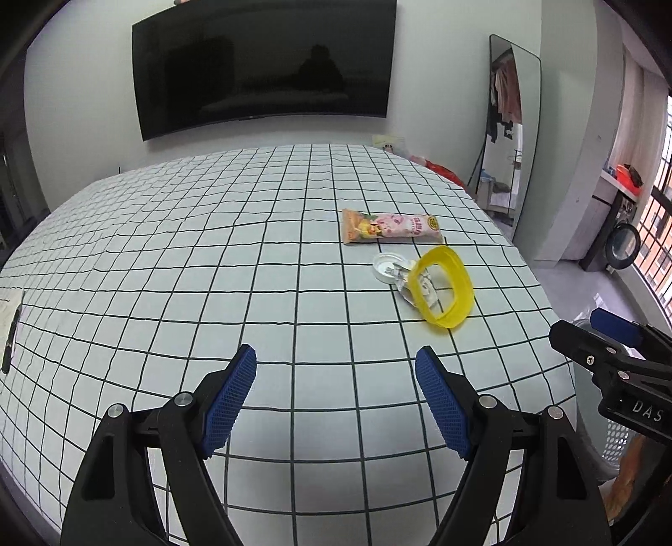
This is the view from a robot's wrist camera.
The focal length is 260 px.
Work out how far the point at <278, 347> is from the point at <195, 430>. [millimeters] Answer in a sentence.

I get 142 mm.

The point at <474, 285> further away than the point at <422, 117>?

No.

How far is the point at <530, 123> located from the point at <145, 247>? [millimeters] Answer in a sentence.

The distance is about 1874 mm.

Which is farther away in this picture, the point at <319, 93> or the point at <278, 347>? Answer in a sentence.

That's the point at <319, 93>.

